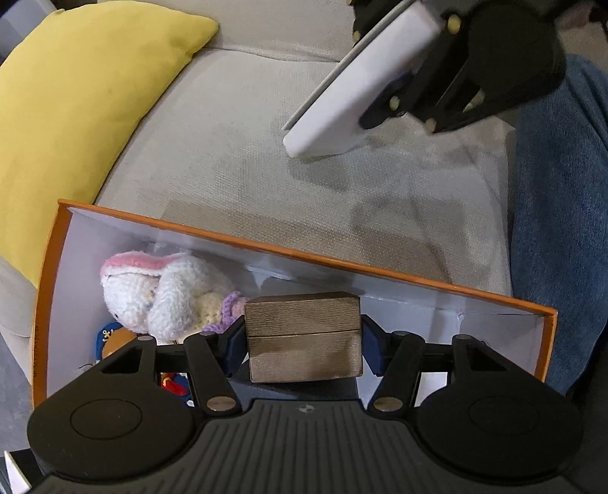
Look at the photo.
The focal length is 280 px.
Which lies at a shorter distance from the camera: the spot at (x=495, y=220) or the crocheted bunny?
the crocheted bunny
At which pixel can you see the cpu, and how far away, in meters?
This photo doesn't show any cpu.
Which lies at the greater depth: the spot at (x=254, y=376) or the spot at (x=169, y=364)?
the spot at (x=254, y=376)
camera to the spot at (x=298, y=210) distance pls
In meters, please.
approx. 0.242 m
